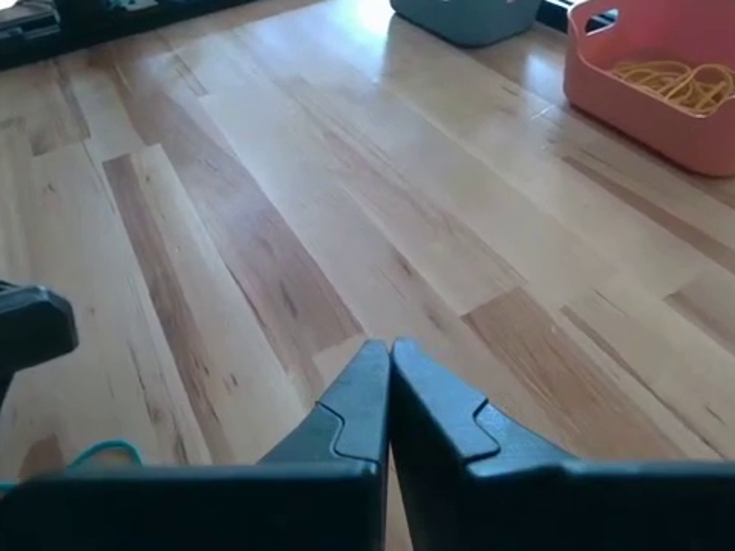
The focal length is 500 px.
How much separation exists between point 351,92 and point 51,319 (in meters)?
0.32

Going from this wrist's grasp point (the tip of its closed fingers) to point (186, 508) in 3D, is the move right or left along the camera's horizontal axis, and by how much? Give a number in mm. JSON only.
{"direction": "left", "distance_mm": 18}

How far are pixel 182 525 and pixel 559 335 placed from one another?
0.23 meters

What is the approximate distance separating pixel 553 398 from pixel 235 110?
0.31 meters

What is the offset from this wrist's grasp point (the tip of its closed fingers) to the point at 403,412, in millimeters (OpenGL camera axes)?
(0, -4, 26)

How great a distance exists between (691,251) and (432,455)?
26.2 cm

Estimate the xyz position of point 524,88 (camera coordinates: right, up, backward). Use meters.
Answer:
(0.122, 0.146, -0.393)

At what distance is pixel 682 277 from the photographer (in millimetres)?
259

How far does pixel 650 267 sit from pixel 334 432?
9.94 inches

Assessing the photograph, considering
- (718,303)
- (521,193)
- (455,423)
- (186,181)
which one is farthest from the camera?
(186,181)

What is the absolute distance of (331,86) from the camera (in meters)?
0.41

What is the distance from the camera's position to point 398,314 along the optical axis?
25.0 cm

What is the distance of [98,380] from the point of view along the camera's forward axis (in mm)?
230

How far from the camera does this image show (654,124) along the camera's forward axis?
12.35 inches

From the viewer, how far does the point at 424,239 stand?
0.937ft

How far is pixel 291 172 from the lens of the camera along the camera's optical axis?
0.33 m

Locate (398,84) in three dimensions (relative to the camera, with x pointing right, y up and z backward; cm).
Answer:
(2.5, 15.5, -40.5)

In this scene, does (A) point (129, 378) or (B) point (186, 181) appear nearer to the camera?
(A) point (129, 378)

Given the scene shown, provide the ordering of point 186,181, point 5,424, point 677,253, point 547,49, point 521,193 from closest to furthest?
point 5,424, point 677,253, point 521,193, point 186,181, point 547,49

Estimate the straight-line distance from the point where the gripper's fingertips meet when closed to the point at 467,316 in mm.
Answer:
145

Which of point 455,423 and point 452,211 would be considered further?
point 452,211

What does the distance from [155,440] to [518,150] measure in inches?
10.96

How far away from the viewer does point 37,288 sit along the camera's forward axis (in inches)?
5.46

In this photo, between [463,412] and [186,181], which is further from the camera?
[186,181]

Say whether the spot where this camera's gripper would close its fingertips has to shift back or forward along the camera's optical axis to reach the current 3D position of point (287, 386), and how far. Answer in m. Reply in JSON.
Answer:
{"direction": "forward", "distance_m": 0.116}

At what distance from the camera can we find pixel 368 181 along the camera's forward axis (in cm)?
32.2

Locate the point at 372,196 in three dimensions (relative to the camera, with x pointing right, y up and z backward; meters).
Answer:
(0.003, 0.049, -0.313)
